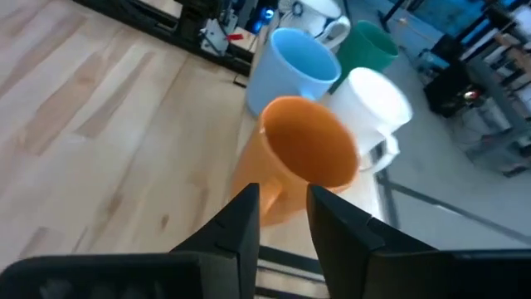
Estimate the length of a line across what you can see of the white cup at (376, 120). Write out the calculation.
Actual size ~ 10.7 cm
Edges: (351, 71), (395, 156)
Apparent size = sqrt((395 - 351)**2 + (156 - 71)**2) = 96 px
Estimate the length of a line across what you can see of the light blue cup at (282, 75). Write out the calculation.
Actual size ~ 7.6 cm
Edges: (259, 61), (319, 98)
Apparent size = sqrt((319 - 259)**2 + (98 - 61)**2) = 70 px
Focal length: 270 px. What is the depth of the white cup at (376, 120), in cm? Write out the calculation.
Depth = focal length * actual size / apparent size = 270 * 10.7 / 96 = 30.1 cm
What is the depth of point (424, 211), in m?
1.992
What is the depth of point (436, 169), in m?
2.405
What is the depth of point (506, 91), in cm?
289.3
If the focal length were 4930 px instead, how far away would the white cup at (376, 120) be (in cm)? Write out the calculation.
Depth = focal length * actual size / apparent size = 4930 * 10.7 / 96 = 549.5 cm
